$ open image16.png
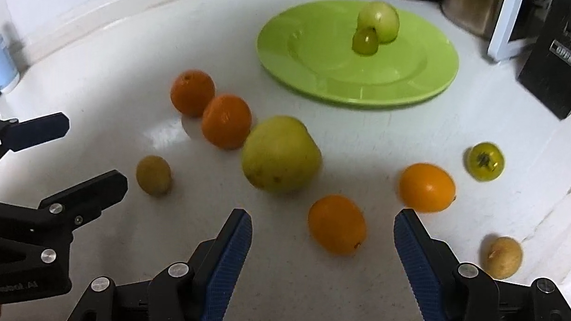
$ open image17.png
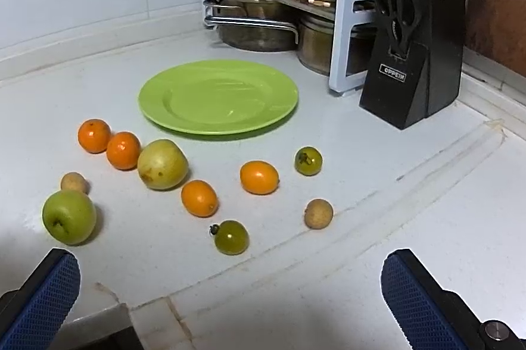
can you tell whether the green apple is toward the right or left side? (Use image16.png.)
right
